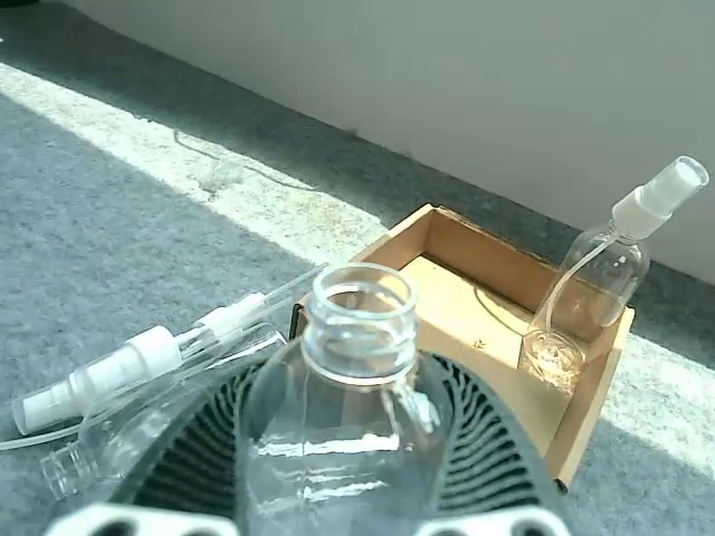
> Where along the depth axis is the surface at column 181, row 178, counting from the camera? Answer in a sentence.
The camera sees the surface at column 181, row 178 at a depth of 0.401 meters.
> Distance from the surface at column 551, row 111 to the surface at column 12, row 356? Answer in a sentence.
The 3D distance between the surface at column 12, row 356 and the surface at column 551, row 111 comes to 0.409 meters.
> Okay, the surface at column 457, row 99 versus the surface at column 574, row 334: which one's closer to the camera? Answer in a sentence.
Comparing how far the surface at column 457, row 99 and the surface at column 574, row 334 are from the camera, the nearer is the surface at column 574, row 334.
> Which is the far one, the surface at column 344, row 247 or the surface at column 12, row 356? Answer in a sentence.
Given the surface at column 344, row 247 and the surface at column 12, row 356, the farther one from the lens is the surface at column 344, row 247.
